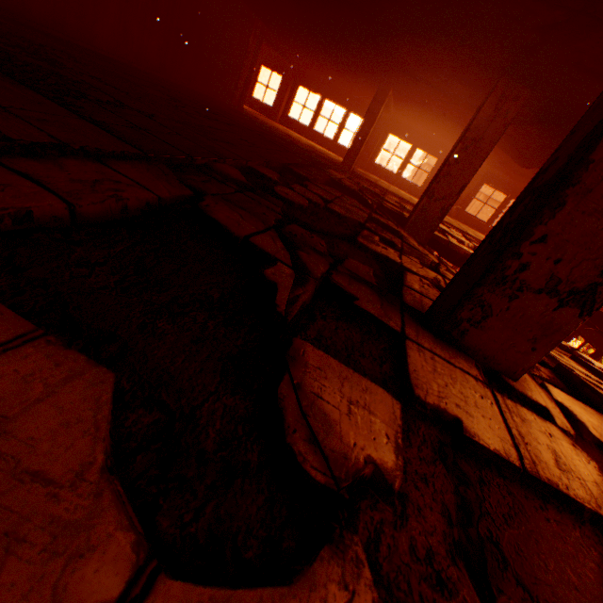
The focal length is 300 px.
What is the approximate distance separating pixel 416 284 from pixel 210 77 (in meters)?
10.2

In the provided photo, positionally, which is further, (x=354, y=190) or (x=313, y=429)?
(x=354, y=190)

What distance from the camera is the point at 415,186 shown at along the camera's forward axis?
1493 centimetres

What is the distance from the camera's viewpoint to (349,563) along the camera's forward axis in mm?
666

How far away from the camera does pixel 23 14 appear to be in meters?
4.84

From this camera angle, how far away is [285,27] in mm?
9172

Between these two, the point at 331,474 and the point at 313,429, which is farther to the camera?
the point at 313,429

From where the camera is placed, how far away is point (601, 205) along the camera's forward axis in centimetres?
146

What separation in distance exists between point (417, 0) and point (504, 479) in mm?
5890

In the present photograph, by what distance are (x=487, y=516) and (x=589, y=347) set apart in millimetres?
17325

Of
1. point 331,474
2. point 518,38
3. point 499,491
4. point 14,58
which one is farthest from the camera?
point 518,38

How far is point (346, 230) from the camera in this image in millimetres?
3555

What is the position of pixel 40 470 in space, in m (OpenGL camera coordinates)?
(-0.48, -0.31, -0.55)

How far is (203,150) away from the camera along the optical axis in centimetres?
315

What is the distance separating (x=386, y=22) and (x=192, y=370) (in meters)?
7.22

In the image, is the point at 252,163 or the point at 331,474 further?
the point at 252,163

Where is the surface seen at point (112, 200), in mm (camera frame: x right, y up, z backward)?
(-951, 510, -1518)

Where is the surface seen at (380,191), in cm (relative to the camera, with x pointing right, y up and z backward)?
(276, 385, -1059)

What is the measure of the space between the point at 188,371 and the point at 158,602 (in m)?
0.58

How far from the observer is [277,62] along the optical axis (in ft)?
47.6

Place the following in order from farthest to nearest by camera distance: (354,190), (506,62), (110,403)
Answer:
(354,190)
(506,62)
(110,403)

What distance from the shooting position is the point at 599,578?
101 cm

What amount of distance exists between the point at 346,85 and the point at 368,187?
6.99 m
